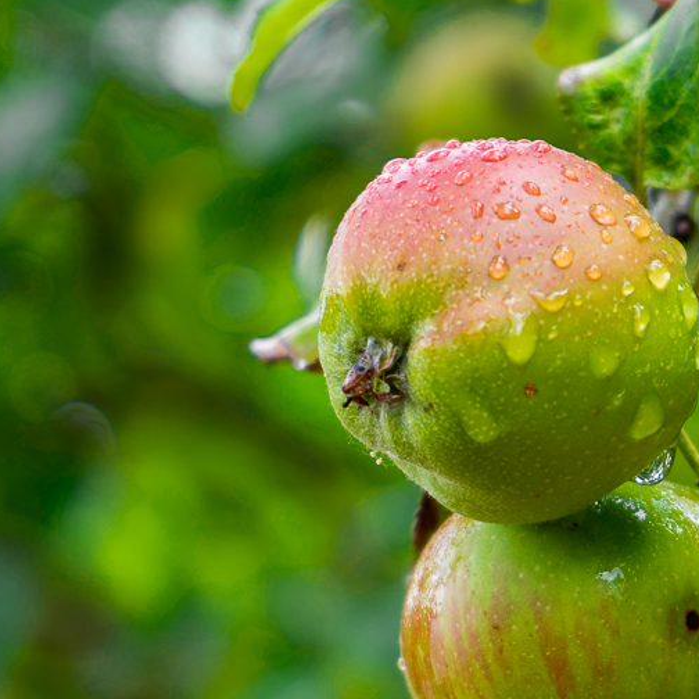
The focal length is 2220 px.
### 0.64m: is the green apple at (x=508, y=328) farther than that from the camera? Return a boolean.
false

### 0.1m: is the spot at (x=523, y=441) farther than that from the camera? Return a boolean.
true

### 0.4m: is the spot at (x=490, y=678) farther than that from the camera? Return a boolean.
false

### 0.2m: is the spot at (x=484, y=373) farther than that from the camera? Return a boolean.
true

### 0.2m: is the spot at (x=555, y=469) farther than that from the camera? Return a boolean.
true

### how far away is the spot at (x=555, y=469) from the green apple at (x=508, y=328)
About 2.1cm, straight-line.

